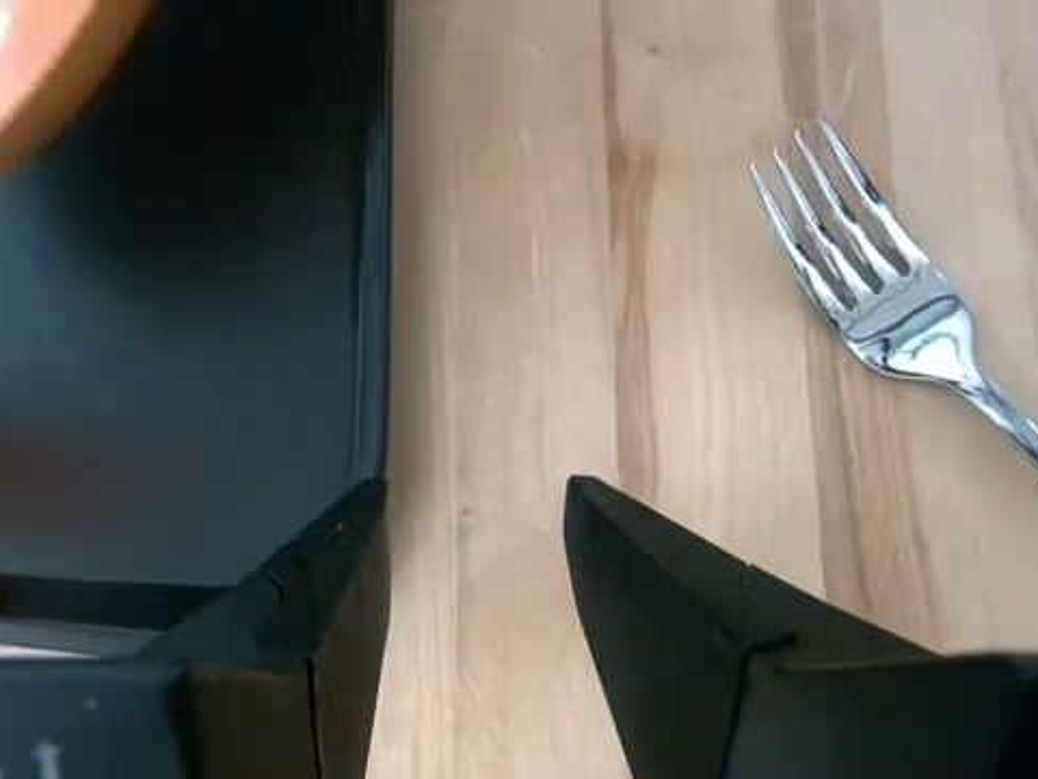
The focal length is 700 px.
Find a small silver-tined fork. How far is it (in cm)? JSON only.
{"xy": [894, 310], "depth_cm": 17.0}
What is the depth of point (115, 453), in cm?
26.9
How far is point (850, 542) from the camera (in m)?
0.167
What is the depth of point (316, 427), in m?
0.233
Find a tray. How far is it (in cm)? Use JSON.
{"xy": [111, 325], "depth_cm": 28.1}
